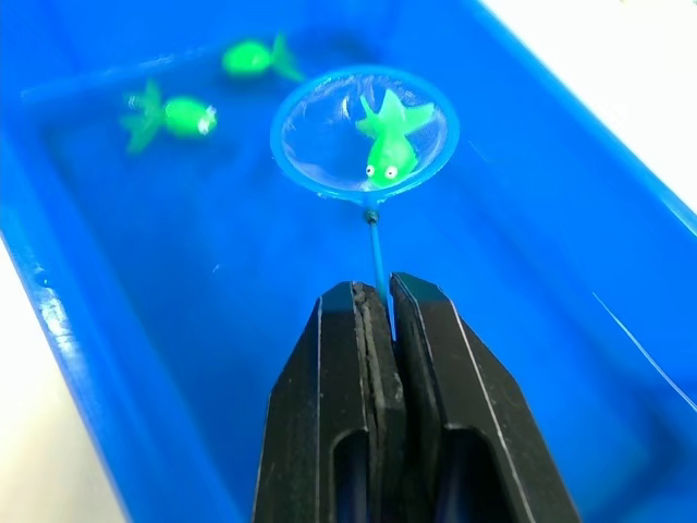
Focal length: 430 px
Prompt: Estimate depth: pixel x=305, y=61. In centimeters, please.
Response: From the lens, pixel x=305, y=61 is about 23.4 centimeters away.

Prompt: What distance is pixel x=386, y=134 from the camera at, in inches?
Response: Pixel x=386, y=134 lies at roughly 6.7 inches from the camera.

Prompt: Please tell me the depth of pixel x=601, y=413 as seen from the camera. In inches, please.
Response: From the viewpoint of this photo, pixel x=601, y=413 is 6.8 inches away.

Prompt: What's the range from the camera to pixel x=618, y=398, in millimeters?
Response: Pixel x=618, y=398 sits 176 millimeters from the camera.

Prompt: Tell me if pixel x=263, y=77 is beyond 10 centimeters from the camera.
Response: Yep.

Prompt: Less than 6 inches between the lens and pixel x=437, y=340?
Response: Yep.

